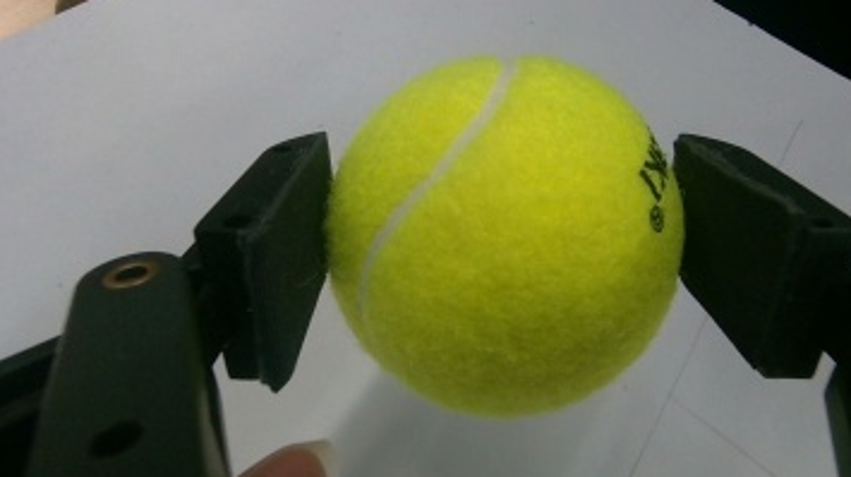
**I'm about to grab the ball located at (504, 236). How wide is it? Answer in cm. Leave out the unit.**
7

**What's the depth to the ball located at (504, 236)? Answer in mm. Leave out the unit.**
82

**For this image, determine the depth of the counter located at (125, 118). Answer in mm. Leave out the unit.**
209

